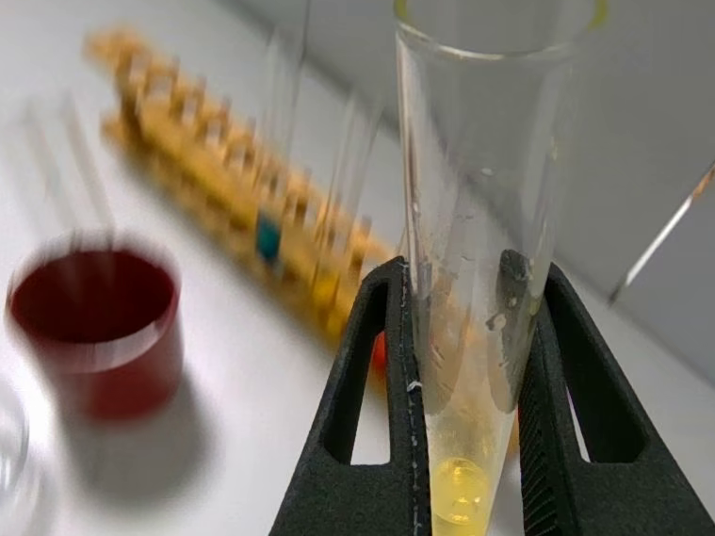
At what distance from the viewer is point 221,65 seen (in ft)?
2.04

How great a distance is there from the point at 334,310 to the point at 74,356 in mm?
174

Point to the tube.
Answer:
[474, 238]

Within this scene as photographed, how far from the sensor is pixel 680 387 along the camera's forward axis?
18.23 inches

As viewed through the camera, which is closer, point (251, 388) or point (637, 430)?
point (637, 430)

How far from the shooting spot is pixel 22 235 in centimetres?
44.8

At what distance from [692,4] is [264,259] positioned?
1.066 ft

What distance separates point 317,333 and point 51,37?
394 millimetres

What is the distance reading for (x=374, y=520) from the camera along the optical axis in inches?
3.23

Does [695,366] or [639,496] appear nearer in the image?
[639,496]

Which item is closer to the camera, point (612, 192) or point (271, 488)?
point (271, 488)

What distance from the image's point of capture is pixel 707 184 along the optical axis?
1.321 ft

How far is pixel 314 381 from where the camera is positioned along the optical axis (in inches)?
16.28

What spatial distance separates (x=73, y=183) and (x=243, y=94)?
0.600 feet

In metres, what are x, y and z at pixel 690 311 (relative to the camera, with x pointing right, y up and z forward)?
(0.260, -0.034, 0.457)

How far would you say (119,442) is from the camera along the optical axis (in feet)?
1.21

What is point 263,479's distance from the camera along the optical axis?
367mm

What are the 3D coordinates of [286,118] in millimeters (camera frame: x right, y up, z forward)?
(-64, 138, 587)
